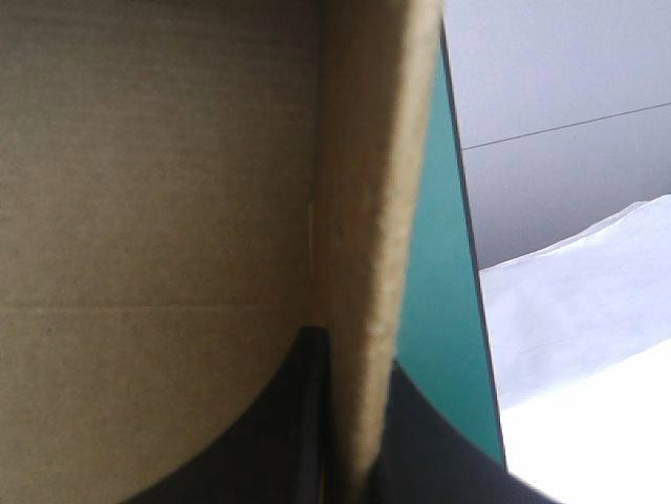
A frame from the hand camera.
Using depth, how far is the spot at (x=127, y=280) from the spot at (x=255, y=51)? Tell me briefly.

About 3.0 in.

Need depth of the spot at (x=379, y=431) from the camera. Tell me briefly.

About 3.0 in from the camera.

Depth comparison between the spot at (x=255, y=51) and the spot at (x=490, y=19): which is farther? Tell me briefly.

The spot at (x=490, y=19).

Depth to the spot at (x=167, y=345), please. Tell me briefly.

6.1 in from the camera.

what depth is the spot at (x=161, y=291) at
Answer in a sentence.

I'd estimate 6.0 in.

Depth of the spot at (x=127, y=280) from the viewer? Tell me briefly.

About 6.0 in.

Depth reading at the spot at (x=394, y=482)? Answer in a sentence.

The depth is 2.5 in.

